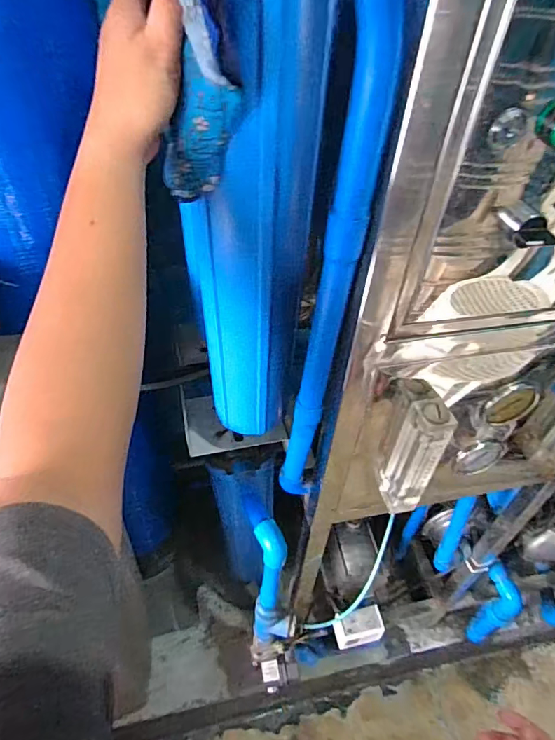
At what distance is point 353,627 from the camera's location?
2.775 feet

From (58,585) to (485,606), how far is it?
1095mm

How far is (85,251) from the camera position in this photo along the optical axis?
11.54 inches

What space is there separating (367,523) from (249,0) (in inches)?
39.20

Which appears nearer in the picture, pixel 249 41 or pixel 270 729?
pixel 249 41

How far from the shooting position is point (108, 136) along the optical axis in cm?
28.9

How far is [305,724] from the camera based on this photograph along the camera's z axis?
1.168 metres

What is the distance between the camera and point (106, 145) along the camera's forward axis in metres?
0.289

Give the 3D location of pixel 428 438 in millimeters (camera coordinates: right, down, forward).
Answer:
(152, 69, 469)

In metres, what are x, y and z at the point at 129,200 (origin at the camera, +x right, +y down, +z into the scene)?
(-0.099, -0.113, 0.304)

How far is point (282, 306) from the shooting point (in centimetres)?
47.5

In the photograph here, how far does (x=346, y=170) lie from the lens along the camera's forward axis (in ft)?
0.999

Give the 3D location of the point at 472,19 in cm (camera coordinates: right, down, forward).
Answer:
(10.4, -18.6, 24.6)

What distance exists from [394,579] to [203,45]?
1.218 m

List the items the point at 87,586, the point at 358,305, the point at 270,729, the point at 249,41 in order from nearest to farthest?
the point at 87,586 → the point at 249,41 → the point at 358,305 → the point at 270,729

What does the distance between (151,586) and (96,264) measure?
103.8 cm

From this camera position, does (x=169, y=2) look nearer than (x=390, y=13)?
No

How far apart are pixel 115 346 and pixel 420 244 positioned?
0.229m

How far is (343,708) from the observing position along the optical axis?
1221 mm

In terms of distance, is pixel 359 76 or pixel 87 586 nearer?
pixel 87 586

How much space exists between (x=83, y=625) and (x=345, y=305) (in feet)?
0.932

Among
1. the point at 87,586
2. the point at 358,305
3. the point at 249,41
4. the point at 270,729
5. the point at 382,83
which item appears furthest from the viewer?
the point at 270,729

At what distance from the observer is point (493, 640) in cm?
124.8
